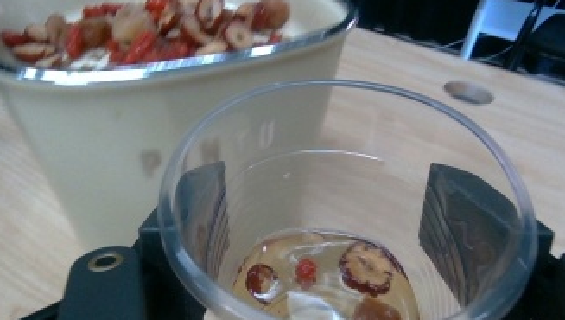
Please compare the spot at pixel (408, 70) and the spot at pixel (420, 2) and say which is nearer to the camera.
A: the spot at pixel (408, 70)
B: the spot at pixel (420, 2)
A
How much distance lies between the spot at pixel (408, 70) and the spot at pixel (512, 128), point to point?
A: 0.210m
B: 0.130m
B
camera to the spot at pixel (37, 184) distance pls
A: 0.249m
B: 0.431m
A
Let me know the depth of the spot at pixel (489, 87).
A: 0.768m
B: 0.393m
B
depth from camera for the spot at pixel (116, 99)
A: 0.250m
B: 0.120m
B
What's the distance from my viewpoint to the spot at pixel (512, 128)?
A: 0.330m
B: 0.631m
A
